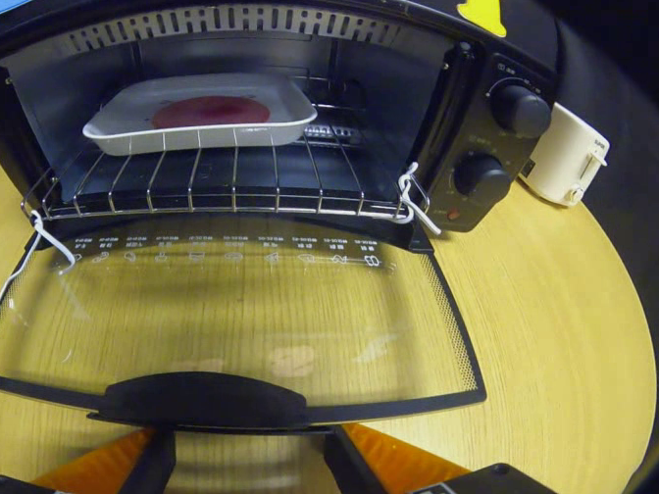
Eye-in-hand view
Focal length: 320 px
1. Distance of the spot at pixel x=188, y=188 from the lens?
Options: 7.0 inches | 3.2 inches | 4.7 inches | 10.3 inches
7.0 inches
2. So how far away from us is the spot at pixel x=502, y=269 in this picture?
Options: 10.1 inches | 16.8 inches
10.1 inches
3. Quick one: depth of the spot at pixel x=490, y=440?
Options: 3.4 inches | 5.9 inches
5.9 inches
